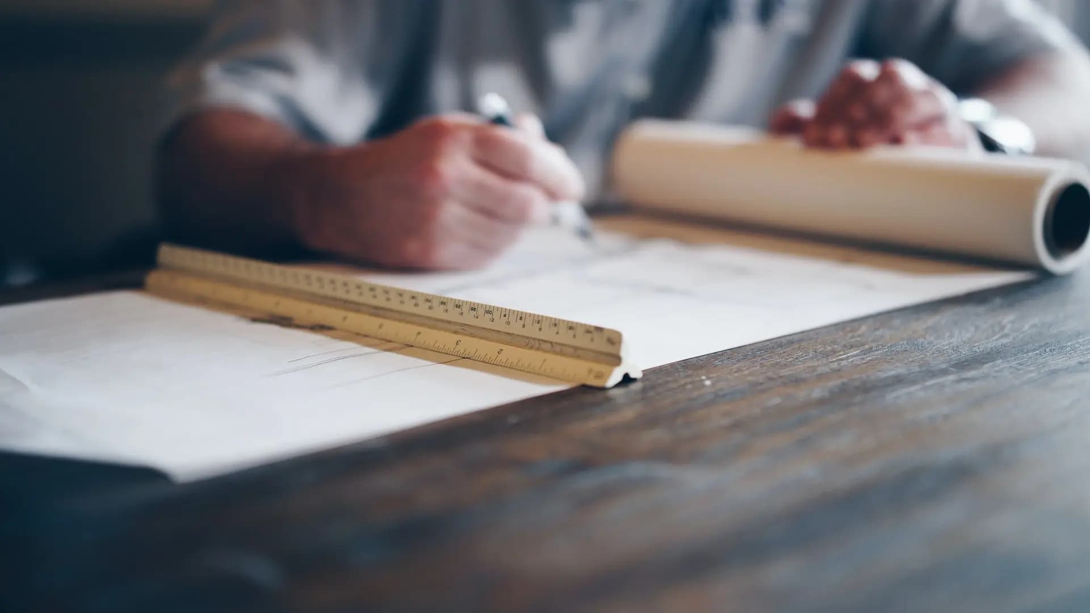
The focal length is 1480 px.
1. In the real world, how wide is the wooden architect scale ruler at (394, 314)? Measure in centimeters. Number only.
2.3
